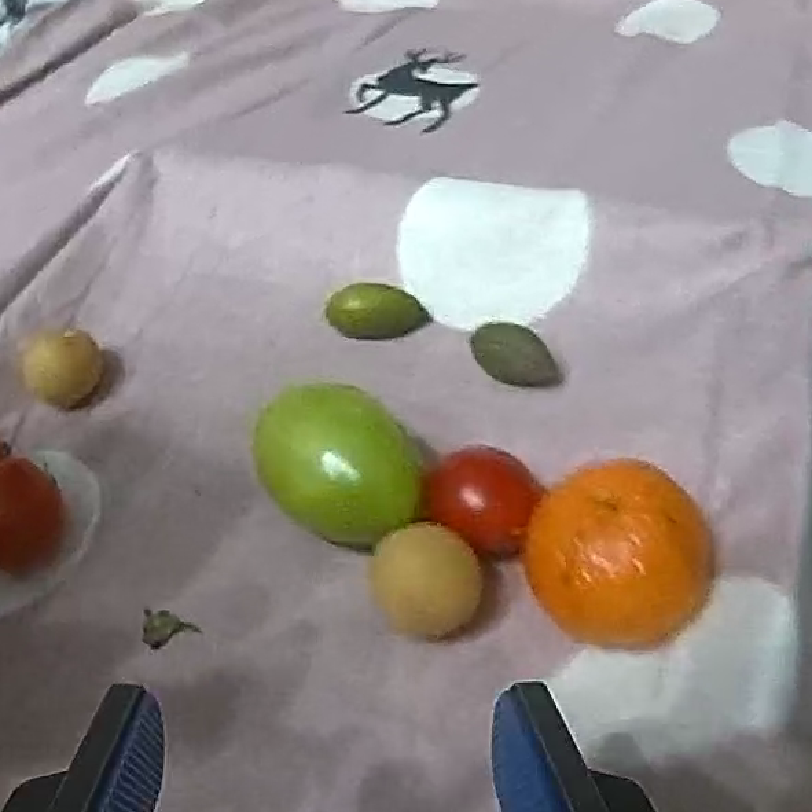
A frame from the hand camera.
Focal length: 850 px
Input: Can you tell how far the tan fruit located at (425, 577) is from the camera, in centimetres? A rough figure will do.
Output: 20 cm
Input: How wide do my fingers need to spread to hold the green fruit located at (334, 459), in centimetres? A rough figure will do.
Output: 5 cm
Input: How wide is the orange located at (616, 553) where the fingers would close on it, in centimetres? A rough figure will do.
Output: 4 cm
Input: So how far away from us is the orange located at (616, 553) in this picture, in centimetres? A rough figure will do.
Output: 18 cm
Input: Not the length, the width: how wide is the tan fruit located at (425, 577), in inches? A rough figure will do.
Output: 1 in
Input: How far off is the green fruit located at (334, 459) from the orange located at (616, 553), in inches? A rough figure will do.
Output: 3 in
